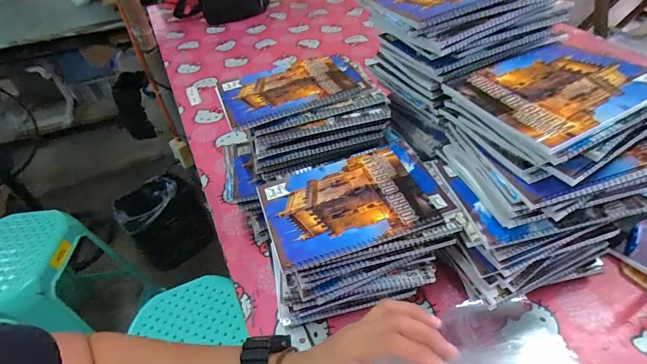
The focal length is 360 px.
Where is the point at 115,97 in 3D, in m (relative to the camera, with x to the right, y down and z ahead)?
(-1.273, -0.514, 2.183)

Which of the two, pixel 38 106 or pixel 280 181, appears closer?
pixel 280 181

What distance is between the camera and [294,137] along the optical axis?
51.4 cm

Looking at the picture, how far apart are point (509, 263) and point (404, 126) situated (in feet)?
0.848

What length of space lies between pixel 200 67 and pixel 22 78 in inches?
68.76

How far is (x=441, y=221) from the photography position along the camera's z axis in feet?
1.393

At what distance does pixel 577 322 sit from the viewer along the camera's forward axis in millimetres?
488

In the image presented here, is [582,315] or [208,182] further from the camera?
[208,182]

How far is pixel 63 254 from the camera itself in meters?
1.034

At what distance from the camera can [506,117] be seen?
0.360 m

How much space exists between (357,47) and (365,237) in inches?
37.19

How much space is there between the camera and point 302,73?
595 millimetres

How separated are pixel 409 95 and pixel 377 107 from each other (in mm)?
49

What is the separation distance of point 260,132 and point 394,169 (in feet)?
0.638

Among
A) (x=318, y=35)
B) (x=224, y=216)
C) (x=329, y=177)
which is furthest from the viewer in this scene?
(x=318, y=35)

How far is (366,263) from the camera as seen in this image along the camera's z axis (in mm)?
431

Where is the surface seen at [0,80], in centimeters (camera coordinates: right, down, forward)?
(-192.1, -60.2, 212.1)

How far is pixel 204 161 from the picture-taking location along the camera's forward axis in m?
0.816

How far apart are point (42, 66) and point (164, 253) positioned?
1.492 metres

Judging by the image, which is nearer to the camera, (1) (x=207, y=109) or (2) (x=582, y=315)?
(2) (x=582, y=315)

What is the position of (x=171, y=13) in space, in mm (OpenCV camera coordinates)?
(-715, -794, 1682)

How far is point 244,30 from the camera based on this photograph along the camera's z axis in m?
1.264

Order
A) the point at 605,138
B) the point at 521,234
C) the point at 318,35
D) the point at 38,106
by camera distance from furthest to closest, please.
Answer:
the point at 38,106
the point at 318,35
the point at 521,234
the point at 605,138
